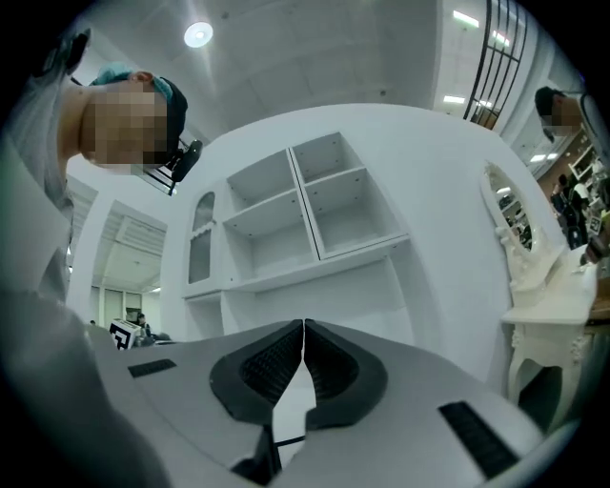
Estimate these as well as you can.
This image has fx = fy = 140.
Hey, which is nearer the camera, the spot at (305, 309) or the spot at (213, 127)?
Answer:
The spot at (305, 309).
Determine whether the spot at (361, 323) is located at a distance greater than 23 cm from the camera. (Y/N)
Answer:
Y.
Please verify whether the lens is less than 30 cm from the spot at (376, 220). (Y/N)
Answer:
N.
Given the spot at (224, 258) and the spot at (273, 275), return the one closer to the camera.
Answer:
The spot at (273, 275).
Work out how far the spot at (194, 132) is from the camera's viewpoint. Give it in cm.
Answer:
About 227.7 cm.
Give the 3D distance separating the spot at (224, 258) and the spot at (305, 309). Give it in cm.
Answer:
About 44.1 cm.
